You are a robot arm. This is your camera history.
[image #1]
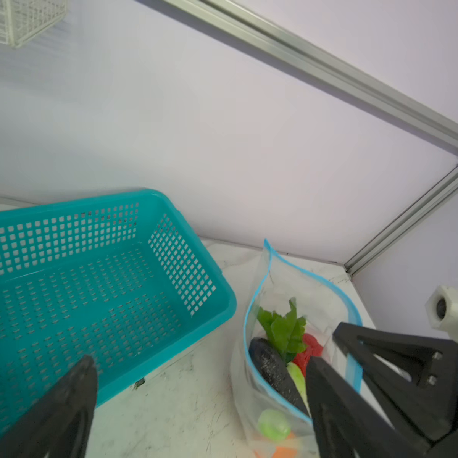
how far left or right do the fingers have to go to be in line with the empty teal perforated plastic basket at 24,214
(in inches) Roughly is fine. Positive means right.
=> -10
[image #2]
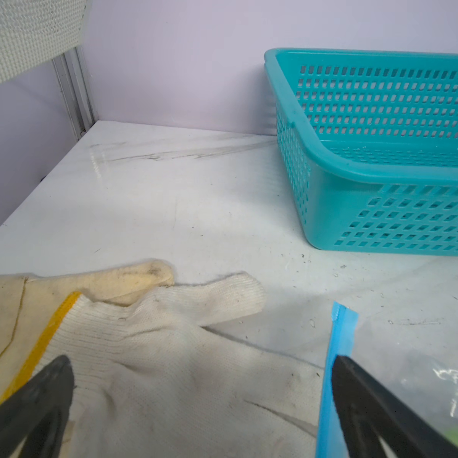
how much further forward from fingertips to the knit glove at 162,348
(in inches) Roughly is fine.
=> 2
